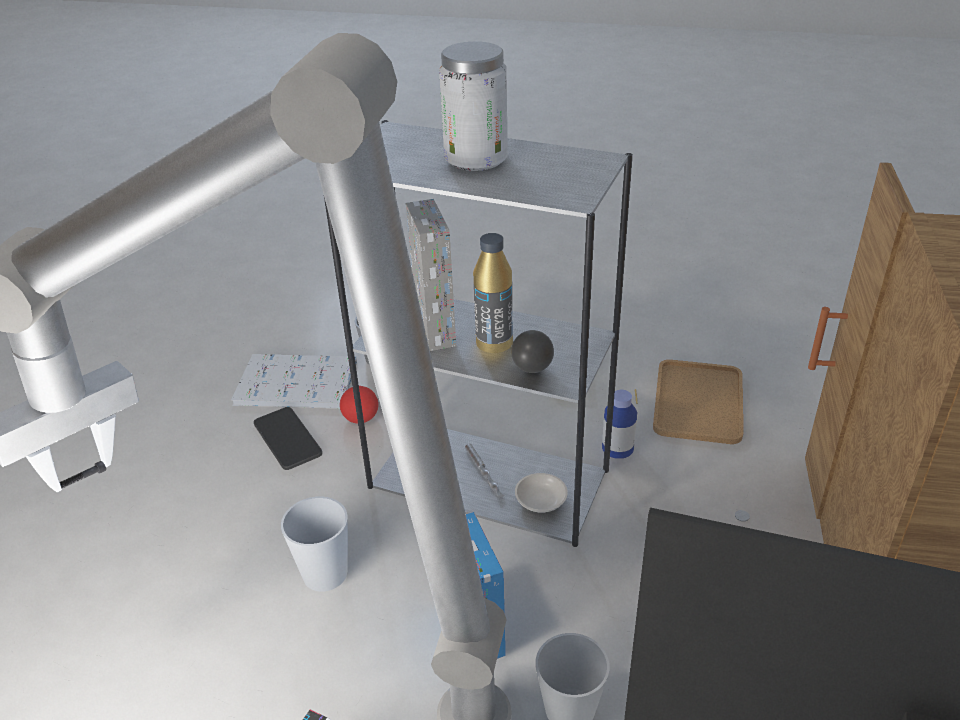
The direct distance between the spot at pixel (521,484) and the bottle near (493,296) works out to 0.35 metres.
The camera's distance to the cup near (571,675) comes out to 1.12 metres.
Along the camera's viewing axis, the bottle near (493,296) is 1.18 metres out.
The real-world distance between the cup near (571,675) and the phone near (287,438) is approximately 0.64 metres.
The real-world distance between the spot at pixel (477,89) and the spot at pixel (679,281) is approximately 0.96 metres.
